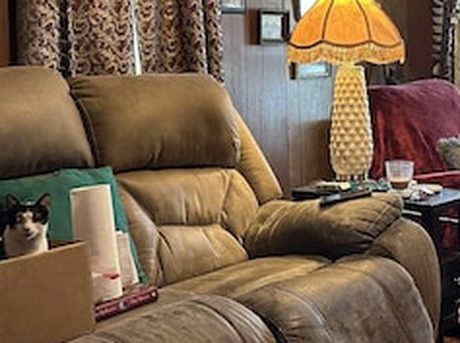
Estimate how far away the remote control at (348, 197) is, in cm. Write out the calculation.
Edge pixels: (318, 203), (371, 189)
True size across the view ≈ 17.5 cm
Size in the image = sqrt((371 - 318)^2 + (203 - 189)^2) = 55 px
Focal length ≈ 900 px
Distance = focal length * true size / size in the image = 900 * 17.5 / 55 = 286.4 cm
